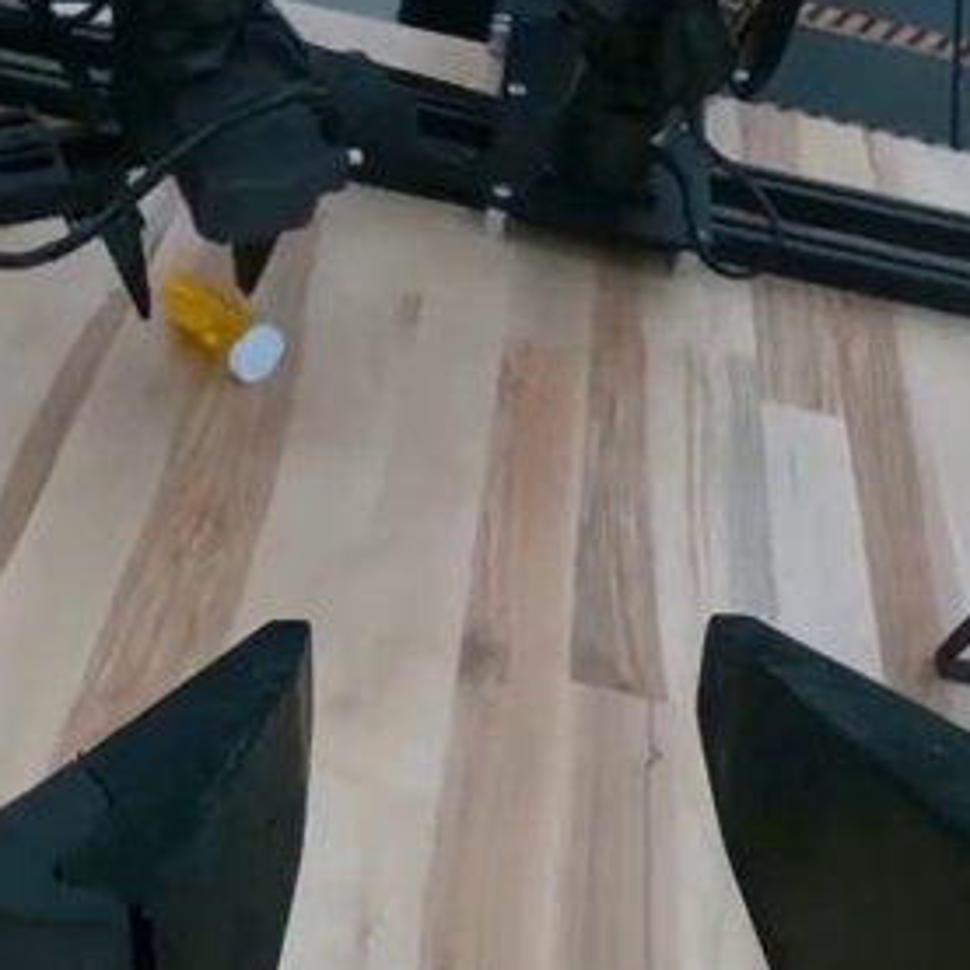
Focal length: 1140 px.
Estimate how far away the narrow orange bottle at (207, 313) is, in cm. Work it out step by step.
Physical size ≈ 6.6 cm
Opposite edges: (165, 279), (274, 367)
Apparent size = √((274 − 165)² + (367 − 279)²) = 140 px
Distance = focal length × physical size ÷ apparent size = 1140 × 6.6 ÷ 140 = 53.7 cm
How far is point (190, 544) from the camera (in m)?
0.456
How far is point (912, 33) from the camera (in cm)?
271.8
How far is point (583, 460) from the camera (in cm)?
52.1
